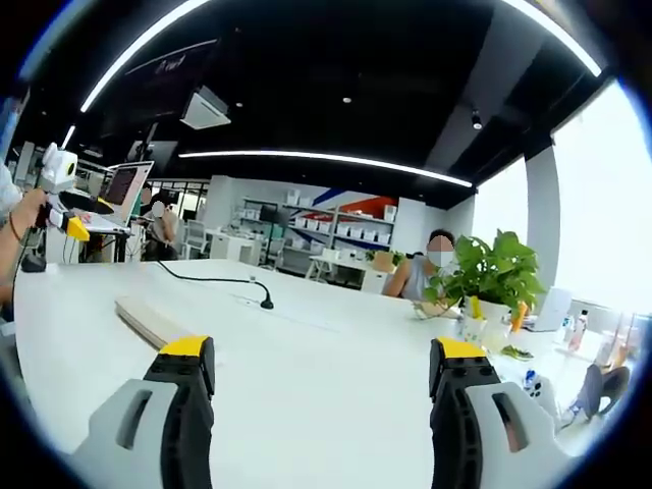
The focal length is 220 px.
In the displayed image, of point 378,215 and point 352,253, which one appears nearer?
point 352,253

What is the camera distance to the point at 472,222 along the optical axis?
3.236m

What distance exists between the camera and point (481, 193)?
303.4 centimetres

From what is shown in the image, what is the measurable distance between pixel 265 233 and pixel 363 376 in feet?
15.235

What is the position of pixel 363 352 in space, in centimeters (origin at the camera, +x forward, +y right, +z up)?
(38.9, 7.9, -21.9)

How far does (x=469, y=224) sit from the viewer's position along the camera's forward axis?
3.334 meters

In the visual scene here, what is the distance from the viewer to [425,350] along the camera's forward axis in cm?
42.1

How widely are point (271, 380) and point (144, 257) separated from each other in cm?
236.5

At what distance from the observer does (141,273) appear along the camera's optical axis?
18.96 inches

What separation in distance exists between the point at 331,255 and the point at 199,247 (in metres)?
2.197

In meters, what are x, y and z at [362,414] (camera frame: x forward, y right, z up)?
(0.204, 0.048, -0.212)

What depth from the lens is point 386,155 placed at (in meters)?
3.442

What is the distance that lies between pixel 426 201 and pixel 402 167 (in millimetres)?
1753

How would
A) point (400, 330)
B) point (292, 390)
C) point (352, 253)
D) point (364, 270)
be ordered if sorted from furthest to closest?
point (352, 253) > point (364, 270) > point (400, 330) > point (292, 390)

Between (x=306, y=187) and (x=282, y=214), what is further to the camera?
(x=306, y=187)

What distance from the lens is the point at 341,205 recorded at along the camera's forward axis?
5038 millimetres

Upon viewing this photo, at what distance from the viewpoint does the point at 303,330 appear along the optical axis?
0.454m

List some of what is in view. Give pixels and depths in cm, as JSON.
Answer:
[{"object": "potted plant", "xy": [490, 270], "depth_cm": 49.7}]
